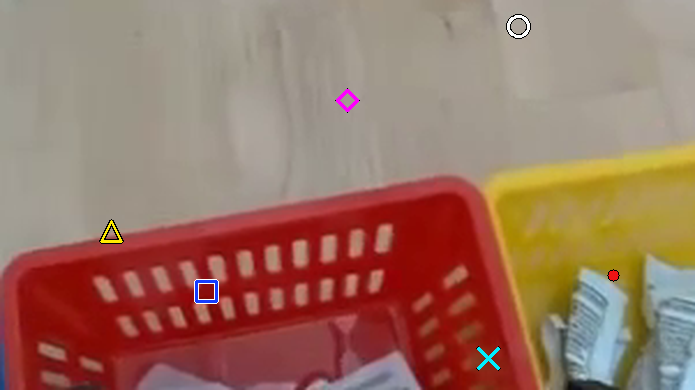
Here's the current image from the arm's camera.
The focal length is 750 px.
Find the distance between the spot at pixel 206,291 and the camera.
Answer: 191 mm.
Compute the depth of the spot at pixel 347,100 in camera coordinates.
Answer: 250 mm.
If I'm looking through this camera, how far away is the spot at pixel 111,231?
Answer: 224 mm.
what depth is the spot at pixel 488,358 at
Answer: 174 mm.
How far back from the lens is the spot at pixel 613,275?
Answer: 228 mm.
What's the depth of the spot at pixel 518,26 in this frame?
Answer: 267 mm.
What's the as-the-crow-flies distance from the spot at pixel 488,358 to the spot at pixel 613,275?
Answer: 72 mm.
